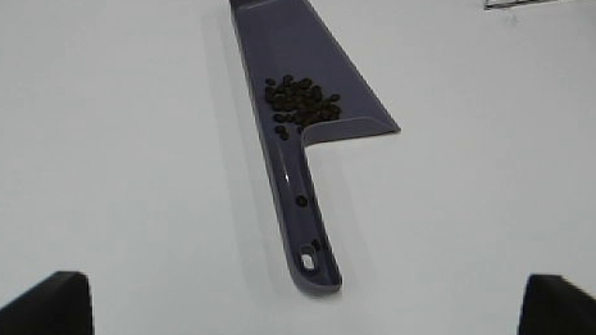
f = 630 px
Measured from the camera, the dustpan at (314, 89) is 54cm away.
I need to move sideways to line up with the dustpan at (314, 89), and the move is 1cm right.
